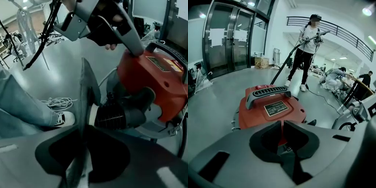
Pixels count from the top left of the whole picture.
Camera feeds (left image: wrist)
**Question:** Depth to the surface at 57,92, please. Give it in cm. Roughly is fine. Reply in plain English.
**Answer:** From where the picture was taken, the surface at 57,92 is about 71 centimetres away.

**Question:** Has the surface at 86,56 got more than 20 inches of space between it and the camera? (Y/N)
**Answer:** Y.

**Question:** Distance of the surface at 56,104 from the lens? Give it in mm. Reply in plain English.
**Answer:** The surface at 56,104 appears at a camera distance of 596 millimetres.

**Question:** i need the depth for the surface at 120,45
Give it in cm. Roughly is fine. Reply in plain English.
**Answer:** Relative to the camera, the surface at 120,45 sits at a depth of 131 centimetres.

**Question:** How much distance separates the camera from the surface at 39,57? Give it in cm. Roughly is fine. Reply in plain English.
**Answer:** In camera coordinates, the surface at 39,57 has a depth of 131 centimetres.

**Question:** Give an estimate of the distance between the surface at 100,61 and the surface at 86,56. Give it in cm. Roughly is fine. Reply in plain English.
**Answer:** The surface at 86,56 lies at a distance from the surface at 100,61 of about 29 centimetres.

